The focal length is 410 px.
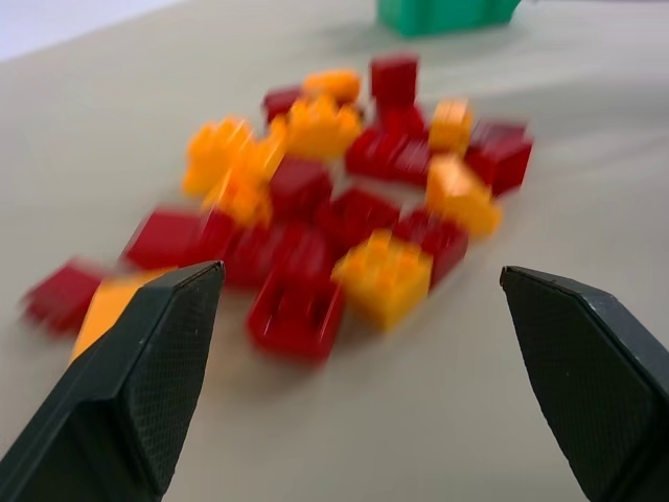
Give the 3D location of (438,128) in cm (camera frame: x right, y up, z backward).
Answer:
(6.4, 7.6, -25.1)

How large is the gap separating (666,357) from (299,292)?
126mm

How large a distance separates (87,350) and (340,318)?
0.376 feet

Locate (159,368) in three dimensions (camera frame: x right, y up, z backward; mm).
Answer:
(-28, -19, -66)

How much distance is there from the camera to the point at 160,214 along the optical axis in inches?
7.83

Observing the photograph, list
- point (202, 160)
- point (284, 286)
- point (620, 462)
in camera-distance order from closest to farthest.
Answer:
point (620, 462) → point (284, 286) → point (202, 160)

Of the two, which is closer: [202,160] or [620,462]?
[620,462]

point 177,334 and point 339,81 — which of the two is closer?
point 177,334

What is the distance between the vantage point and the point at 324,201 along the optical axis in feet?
0.71

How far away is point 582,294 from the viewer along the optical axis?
73 mm

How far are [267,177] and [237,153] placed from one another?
0.03 metres

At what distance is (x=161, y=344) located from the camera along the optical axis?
0.217ft

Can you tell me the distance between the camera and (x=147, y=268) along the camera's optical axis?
0.612 feet

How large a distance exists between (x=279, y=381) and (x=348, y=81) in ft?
0.78

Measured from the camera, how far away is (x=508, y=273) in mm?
101

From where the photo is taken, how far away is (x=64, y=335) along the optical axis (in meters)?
0.17

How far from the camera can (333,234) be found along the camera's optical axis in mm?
194

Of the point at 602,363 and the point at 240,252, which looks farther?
the point at 240,252

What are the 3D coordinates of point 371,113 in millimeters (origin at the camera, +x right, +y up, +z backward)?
(30, 112, -331)

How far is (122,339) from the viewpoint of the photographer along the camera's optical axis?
0.06m

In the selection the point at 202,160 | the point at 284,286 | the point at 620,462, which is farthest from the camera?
the point at 202,160

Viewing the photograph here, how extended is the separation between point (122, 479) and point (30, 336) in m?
0.15

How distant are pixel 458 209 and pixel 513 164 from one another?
0.181 feet
